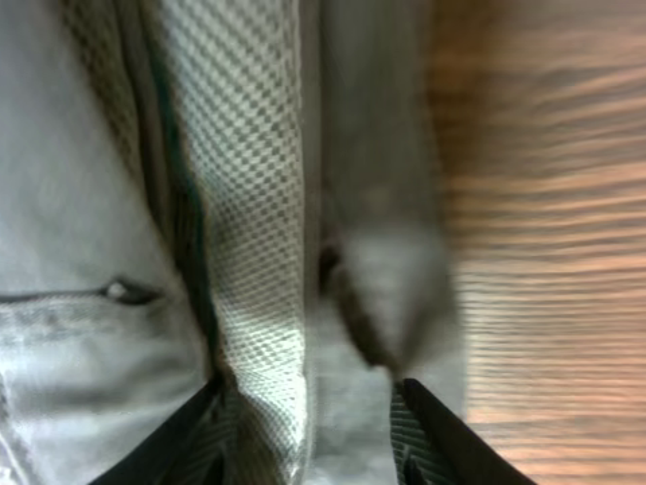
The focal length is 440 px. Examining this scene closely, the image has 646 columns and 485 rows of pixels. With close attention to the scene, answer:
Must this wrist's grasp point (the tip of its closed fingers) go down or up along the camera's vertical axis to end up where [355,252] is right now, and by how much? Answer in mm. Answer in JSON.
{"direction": "up", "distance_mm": 32}

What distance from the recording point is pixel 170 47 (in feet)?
0.213

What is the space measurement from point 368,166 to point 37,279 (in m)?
0.066

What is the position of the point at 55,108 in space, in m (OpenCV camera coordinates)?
(-0.042, -0.021, 0.068)

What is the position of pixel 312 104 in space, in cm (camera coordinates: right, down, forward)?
(-0.2, -2.3, 7.2)

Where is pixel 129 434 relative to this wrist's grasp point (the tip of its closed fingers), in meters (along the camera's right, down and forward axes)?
(-0.040, 0.008, 0.000)

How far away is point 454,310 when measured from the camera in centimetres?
10.4

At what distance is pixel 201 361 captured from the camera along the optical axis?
9.1 cm

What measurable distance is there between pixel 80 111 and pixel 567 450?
0.494 feet

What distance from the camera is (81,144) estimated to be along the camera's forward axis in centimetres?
7.1

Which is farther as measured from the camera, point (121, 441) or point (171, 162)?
point (121, 441)

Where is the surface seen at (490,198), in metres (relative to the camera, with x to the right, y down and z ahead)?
(0.034, -0.009, 0.088)

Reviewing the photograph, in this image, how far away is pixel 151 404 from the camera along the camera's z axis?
92 mm

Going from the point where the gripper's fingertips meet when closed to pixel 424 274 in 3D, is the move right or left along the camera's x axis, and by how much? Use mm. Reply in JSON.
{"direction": "right", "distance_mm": 25}

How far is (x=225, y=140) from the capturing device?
7.0cm

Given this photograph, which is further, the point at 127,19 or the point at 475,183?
the point at 475,183

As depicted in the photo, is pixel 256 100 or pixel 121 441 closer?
pixel 256 100

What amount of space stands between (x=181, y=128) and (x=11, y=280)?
0.045 m

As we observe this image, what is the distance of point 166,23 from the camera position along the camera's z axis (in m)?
0.063

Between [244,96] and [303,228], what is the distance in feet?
0.081

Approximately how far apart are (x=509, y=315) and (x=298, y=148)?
66mm

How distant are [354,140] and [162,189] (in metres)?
0.036

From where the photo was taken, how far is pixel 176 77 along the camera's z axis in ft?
0.219

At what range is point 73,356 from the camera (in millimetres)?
86

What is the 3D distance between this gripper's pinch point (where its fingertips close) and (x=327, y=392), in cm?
1.0
